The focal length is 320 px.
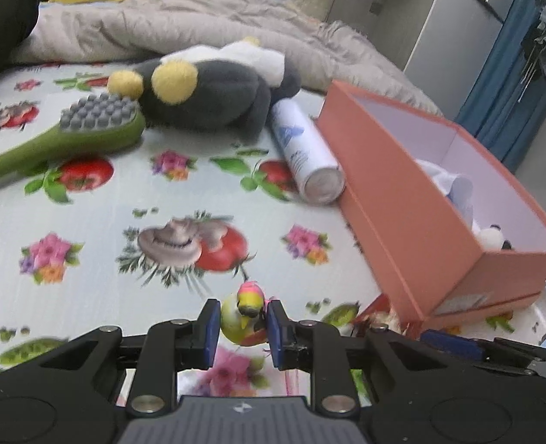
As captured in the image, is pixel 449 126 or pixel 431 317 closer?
pixel 431 317

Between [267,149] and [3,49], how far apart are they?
1.747ft

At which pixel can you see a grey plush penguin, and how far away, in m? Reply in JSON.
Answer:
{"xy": [210, 86], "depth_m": 0.343}

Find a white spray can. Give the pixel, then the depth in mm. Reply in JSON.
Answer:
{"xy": [305, 151], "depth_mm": 392}

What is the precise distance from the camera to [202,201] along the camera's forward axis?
1.118 ft

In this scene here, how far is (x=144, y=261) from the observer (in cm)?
26.1

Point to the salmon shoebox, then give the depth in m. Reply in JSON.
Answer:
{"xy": [418, 202], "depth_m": 0.284}

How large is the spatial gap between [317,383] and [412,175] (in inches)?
10.61

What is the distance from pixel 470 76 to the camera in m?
1.92

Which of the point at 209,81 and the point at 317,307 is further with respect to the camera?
the point at 209,81

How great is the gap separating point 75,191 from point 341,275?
290mm

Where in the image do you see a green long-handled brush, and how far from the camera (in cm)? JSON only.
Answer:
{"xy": [28, 155], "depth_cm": 27.5}

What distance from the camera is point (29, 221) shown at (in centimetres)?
24.4

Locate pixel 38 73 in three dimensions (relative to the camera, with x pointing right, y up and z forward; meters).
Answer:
(-0.446, 0.297, 0.456)

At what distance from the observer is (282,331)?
0.11 metres

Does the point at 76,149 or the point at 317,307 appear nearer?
the point at 317,307

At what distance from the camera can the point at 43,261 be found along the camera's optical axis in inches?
8.73

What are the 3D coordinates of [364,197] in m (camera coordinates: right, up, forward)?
(0.107, 0.029, 0.365)

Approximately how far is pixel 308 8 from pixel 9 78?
72.02 inches

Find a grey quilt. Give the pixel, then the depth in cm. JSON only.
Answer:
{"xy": [201, 17], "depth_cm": 61.1}

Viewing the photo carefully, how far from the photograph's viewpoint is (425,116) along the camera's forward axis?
1.703 feet

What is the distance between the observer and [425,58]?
173.4 cm
